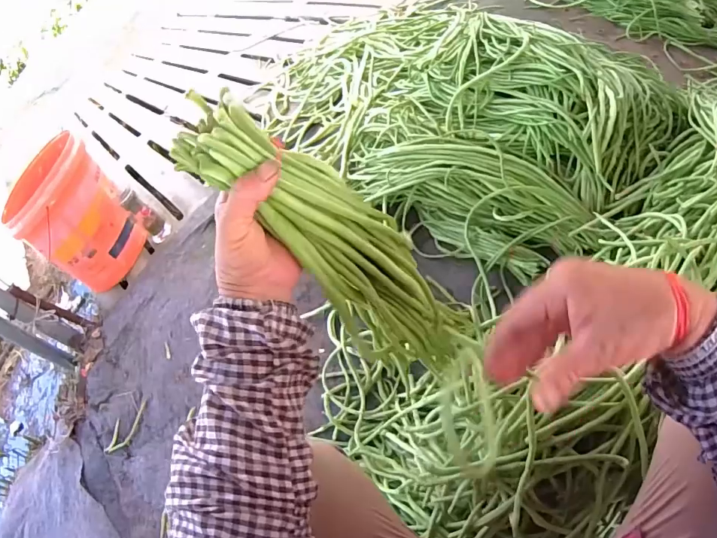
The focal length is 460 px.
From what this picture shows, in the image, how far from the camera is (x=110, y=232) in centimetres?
110.2

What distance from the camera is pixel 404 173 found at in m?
0.80

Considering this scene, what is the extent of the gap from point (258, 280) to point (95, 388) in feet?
3.11

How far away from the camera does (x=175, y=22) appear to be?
2422 mm

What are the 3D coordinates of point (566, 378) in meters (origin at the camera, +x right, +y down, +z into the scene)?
(0.108, 0.057, 0.219)

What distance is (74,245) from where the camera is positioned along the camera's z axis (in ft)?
3.37

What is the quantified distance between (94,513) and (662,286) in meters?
1.13

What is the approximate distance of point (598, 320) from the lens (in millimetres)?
219

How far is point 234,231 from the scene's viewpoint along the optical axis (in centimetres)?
29.9

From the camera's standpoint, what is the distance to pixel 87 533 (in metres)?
0.79

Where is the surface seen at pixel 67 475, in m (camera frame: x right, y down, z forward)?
(-0.792, 0.497, 0.942)

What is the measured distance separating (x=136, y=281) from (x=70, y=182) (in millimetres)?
325

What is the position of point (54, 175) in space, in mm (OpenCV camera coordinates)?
(-740, -228, 911)

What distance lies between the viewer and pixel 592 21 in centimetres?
107.9

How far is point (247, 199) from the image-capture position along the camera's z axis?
0.30 m

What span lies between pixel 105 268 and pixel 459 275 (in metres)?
0.92
